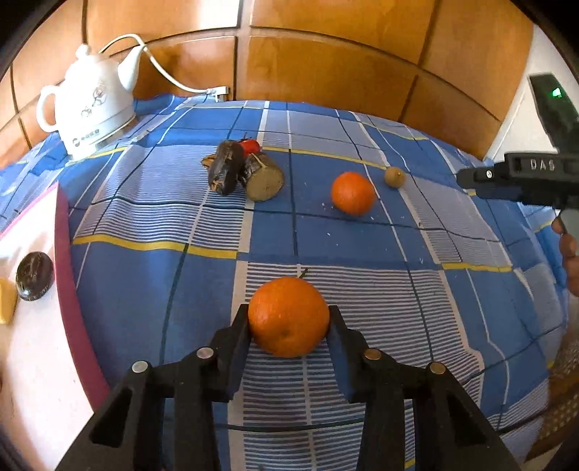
How wide must the gripper open to fit around the small round fruit at pixel (288, 314), in cm? Reply in plain English. -> It's about 3.7 centimetres across.
Need depth of the small round fruit at pixel (288, 314) from the camera. (Unit: cm) Reply in plain English. -> 9.2 centimetres.
